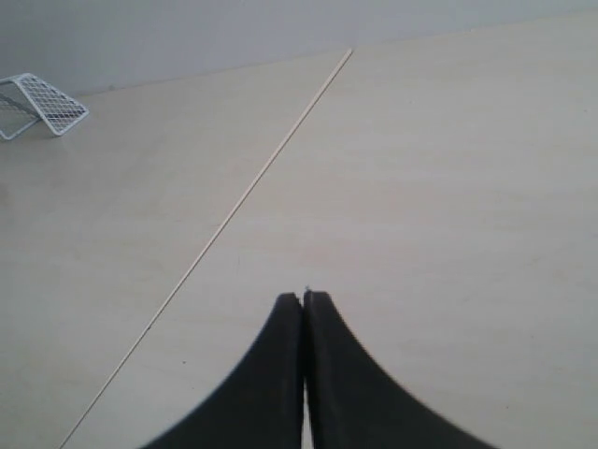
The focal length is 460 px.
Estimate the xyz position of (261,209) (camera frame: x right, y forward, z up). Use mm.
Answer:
(-37, 468, -5)

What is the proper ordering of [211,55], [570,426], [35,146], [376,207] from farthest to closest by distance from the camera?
[35,146] → [211,55] → [376,207] → [570,426]

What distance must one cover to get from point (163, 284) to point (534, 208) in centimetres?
32.0

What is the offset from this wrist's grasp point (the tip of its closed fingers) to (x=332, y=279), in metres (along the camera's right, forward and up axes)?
(0.026, 0.241, -0.027)

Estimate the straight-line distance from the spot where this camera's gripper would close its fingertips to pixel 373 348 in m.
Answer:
0.198

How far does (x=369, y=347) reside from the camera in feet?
0.992

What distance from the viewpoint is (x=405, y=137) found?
479mm

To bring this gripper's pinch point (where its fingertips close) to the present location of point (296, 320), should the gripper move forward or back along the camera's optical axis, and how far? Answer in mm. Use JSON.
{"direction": "back", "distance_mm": 21}

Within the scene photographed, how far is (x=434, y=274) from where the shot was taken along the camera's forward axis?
1.087 ft

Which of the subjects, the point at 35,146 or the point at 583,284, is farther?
the point at 35,146

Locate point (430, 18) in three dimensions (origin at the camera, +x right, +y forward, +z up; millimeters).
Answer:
(183, 638, 255)

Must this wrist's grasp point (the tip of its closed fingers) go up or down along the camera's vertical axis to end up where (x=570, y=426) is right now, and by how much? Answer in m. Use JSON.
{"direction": "down", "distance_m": 0.078}

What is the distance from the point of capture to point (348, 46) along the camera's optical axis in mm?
711

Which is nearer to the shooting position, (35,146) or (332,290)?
(332,290)

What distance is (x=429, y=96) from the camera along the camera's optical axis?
1.730 ft

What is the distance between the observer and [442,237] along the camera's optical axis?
1.169 feet

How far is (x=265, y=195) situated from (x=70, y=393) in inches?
9.68

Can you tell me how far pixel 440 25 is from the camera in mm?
640

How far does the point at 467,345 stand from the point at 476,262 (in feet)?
0.225

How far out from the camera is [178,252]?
1.507 feet

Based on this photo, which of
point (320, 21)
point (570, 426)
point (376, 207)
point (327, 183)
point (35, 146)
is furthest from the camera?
point (35, 146)

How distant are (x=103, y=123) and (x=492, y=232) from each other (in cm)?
73.8

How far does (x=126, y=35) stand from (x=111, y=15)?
0.037 metres

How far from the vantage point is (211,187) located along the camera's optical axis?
1.758 ft

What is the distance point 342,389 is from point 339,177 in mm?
397

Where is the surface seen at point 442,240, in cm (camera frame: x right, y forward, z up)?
(11.1, 35.4, -2.8)

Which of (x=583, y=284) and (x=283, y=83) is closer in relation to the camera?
(x=583, y=284)
